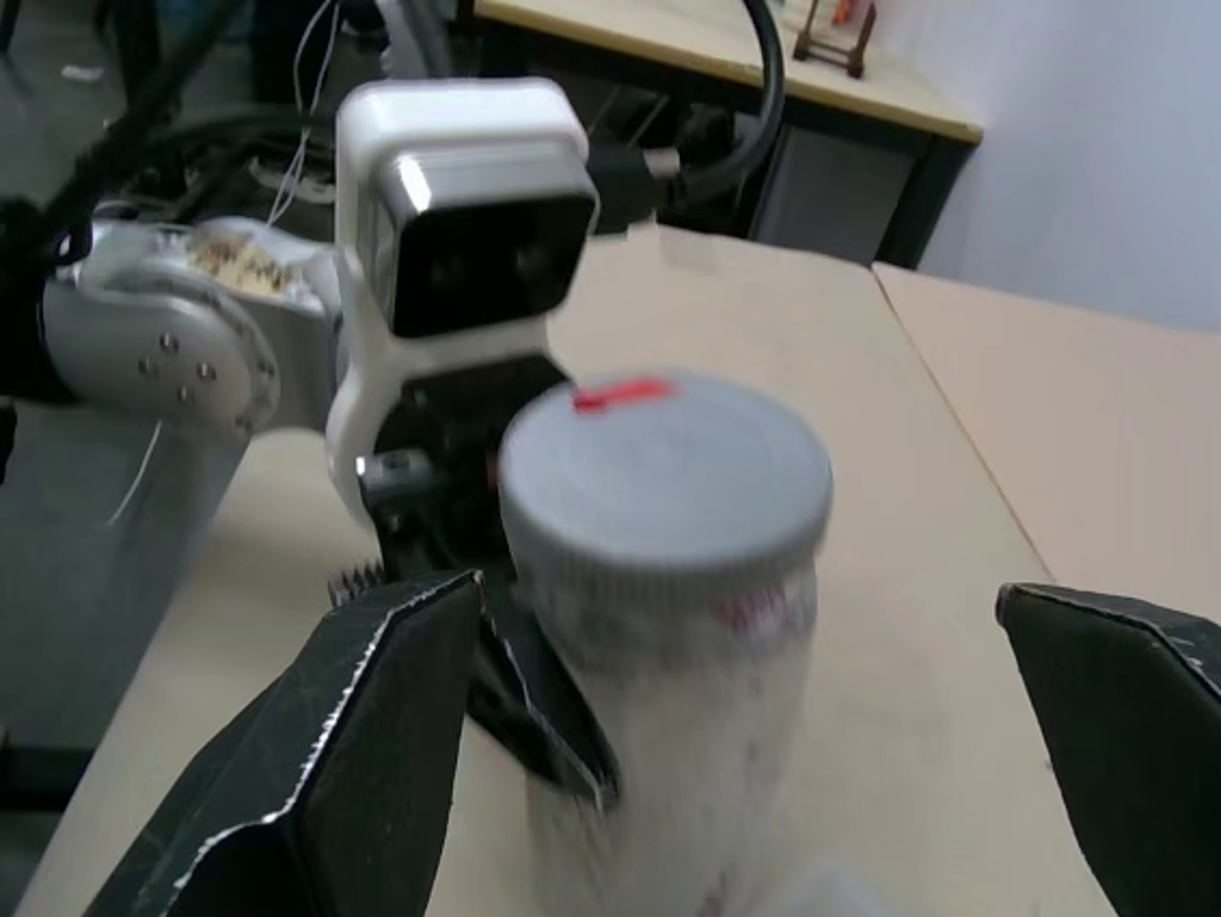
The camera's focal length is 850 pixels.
**Question:** how wide would u say the grey lid is
Roughly is fine.
**Answer:** About 0.05 m

**Question:** How much distance separates the camera from the red strip? Roughly is fine.
**Answer:** About 0.16 m

